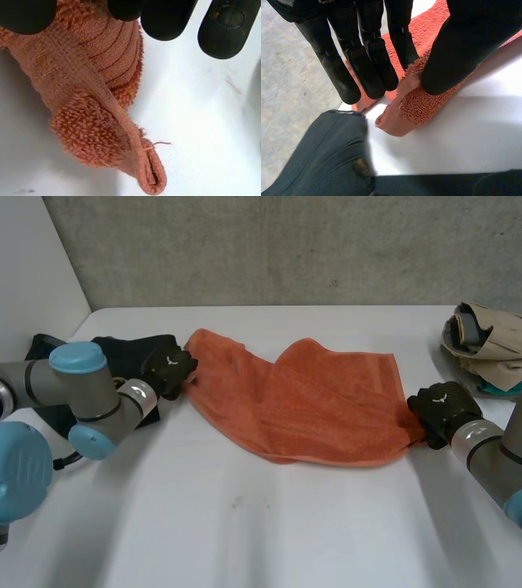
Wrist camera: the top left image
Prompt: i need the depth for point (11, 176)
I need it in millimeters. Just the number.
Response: 132

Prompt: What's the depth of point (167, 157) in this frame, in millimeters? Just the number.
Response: 195

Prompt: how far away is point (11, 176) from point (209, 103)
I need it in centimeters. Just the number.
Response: 15.3

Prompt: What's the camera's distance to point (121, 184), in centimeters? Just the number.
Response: 16.6

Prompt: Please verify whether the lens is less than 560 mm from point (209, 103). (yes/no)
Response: yes

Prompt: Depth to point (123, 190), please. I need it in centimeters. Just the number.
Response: 16.6

